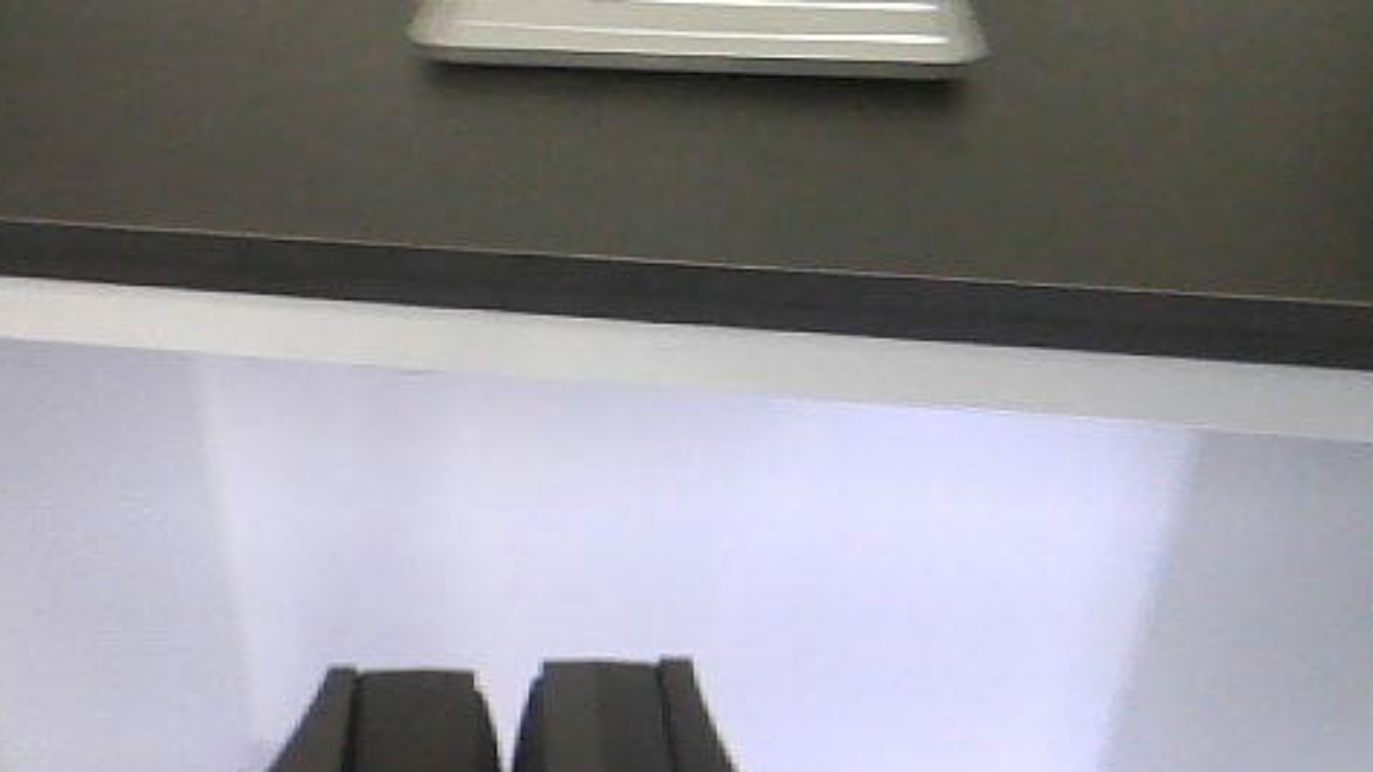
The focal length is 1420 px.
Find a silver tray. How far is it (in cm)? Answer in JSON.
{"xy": [510, 1], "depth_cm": 67.4}
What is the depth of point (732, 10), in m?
0.656
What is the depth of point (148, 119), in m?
0.578
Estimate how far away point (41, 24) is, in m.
0.672
